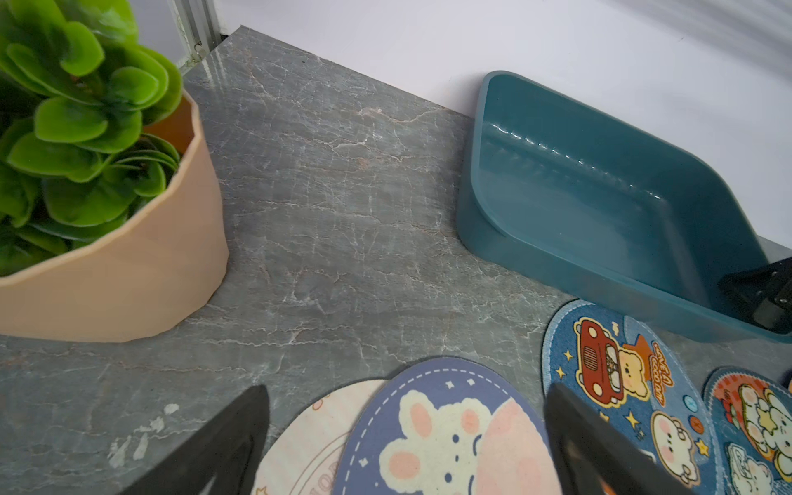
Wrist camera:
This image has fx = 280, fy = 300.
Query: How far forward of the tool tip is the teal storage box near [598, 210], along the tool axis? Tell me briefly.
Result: 11.7in from the fingertips.
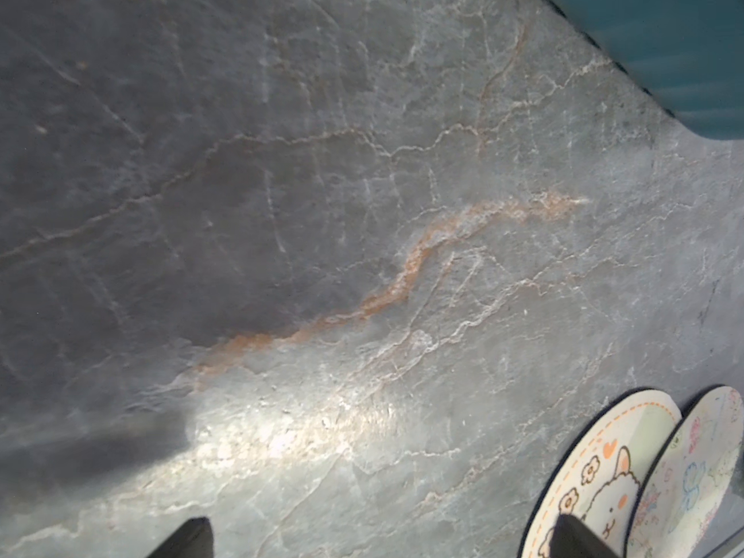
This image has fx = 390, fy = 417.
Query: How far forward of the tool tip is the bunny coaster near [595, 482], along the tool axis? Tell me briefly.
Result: 4.2in from the fingertips.
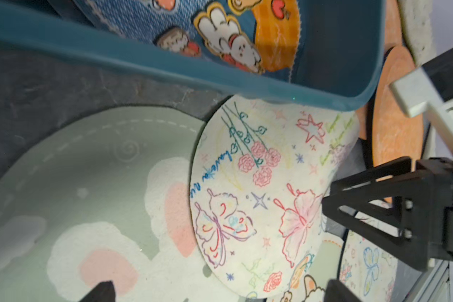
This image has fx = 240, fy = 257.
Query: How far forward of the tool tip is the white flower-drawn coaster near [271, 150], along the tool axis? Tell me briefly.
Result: 5.1in from the fingertips.
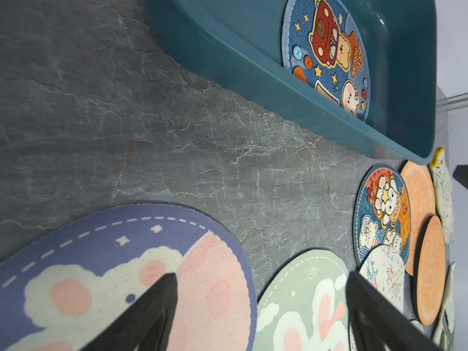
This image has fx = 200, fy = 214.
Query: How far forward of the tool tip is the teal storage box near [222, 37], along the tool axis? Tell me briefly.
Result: 2.0in from the fingertips.
